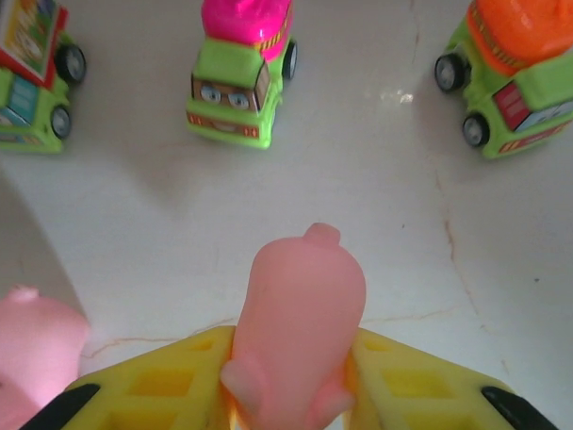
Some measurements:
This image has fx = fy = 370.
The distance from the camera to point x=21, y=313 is 0.102 m.
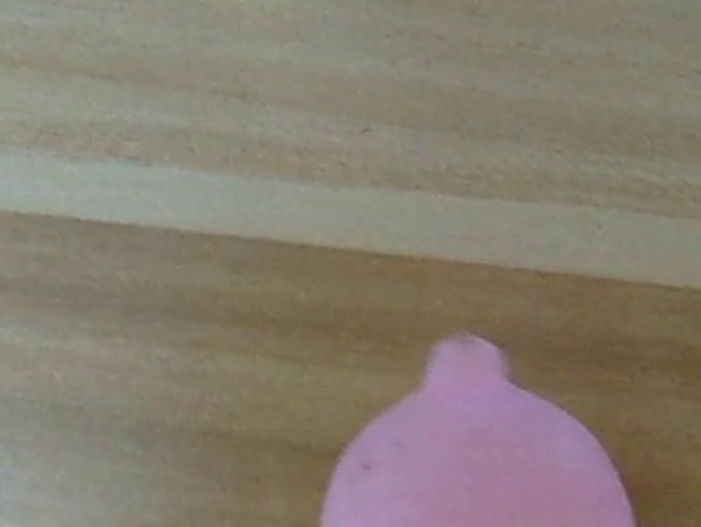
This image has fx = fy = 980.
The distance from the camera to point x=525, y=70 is 0.133 m.
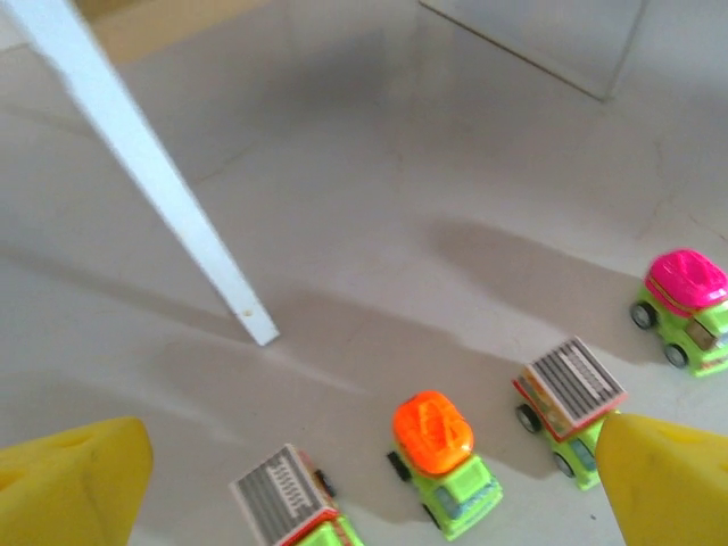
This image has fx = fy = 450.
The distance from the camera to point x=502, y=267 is 0.245 m.
